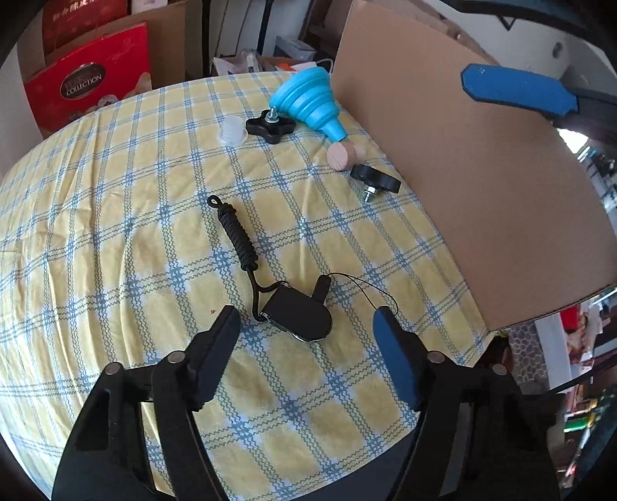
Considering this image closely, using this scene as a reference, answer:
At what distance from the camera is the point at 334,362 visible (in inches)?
4.82

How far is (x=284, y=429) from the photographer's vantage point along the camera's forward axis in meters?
0.10

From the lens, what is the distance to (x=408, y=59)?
0.457 ft

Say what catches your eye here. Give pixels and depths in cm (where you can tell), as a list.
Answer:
- clear cap [232, 131]
- yellow checked tablecloth [116, 239]: 12.1 cm
- black star knob [271, 126]: 18.5 cm
- round black knob [375, 179]: 16.3 cm
- blue collapsible funnel [309, 102]: 17.9 cm
- wooden cylinder [343, 154]: 17.6 cm

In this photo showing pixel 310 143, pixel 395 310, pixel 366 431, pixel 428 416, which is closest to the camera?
pixel 428 416

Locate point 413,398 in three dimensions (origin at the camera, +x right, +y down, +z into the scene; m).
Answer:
(0.036, 0.050, 0.062)

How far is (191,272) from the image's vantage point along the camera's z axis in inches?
4.99

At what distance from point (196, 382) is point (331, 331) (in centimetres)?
8.4

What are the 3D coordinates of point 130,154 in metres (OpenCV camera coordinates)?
(-0.151, -0.081, 0.151)

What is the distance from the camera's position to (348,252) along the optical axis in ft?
0.52

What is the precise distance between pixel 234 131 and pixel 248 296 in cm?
13.3

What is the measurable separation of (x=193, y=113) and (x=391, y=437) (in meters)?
0.31

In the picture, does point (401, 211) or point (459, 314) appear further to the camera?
point (401, 211)

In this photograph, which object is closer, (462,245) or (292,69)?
(462,245)

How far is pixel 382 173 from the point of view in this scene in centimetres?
16.3

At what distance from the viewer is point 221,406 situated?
98 millimetres

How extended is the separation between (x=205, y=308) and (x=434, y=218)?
19.5 centimetres

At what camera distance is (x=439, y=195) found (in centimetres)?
17.7
